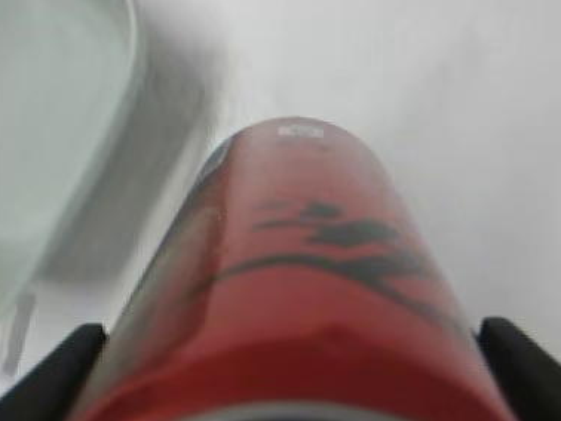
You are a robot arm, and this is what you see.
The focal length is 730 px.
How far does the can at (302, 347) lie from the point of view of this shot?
about 0.073 m
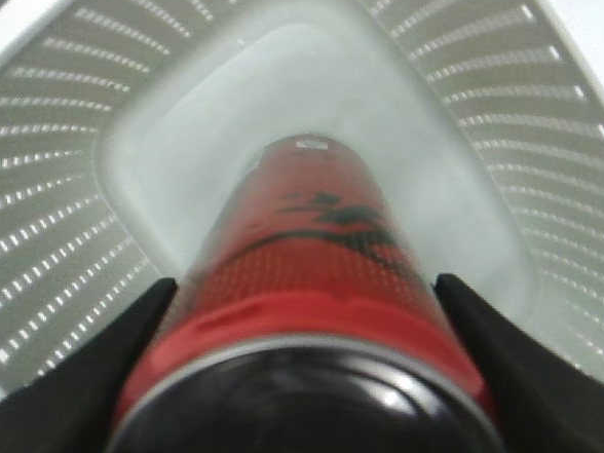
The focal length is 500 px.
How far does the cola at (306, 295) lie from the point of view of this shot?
about 0.076 m
